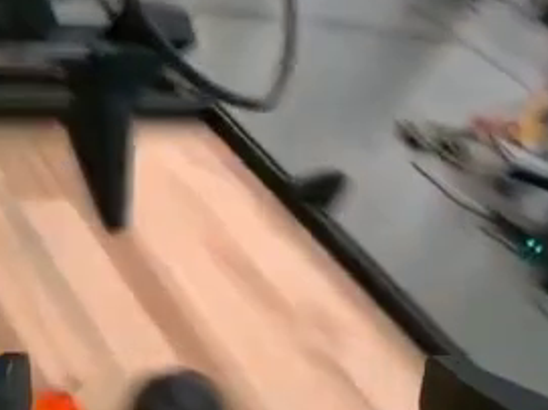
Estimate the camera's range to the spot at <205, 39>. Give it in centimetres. Roughly 347.0 centimetres.
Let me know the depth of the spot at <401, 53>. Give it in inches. It's about 190.9 inches away.
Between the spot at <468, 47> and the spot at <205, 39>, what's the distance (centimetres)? I'd say 292.8 centimetres.
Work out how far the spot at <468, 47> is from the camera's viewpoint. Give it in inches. It's about 224.1 inches away.
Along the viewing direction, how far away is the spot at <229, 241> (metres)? It's roughly 0.572 metres from the lens.
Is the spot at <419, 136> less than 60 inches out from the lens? no
